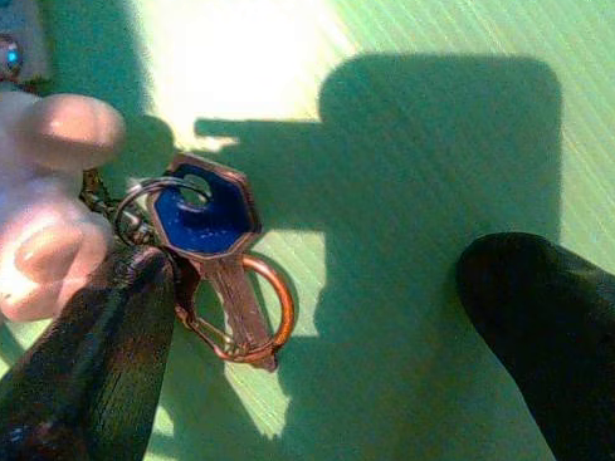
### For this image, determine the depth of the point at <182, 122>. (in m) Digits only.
0.097

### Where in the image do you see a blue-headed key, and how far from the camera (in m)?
<205, 221>, 0.099 m

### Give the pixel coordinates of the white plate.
Not in this picture

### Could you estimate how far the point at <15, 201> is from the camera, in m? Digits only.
0.078

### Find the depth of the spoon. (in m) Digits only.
Not found

